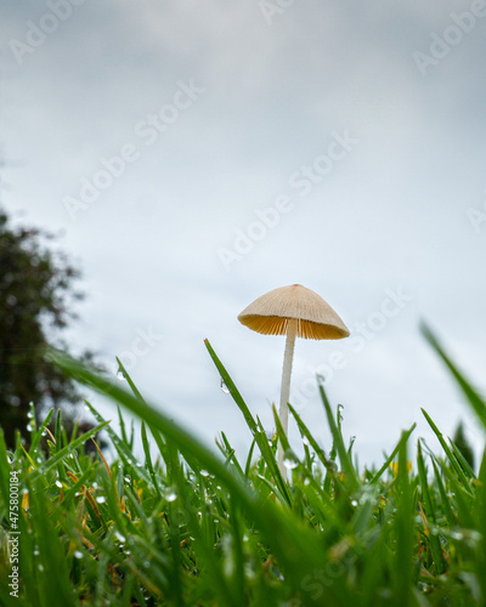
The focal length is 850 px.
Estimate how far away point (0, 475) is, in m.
0.167
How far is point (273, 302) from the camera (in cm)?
20.9
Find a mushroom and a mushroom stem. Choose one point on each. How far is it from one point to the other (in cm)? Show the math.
Mushroom: at (292, 323), depth ≈ 21.5 cm
Mushroom stem: at (286, 385), depth ≈ 21.0 cm
Gap across the image ≈ 1.5 cm
Depth gap = 21.5 - 21.0 = 0.5 cm
Distance = sqrt(gap across the image^2 + depth gap^2) = sqrt(1.5^2 + 0.5^2) = 1.6 cm
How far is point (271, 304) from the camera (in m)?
0.210
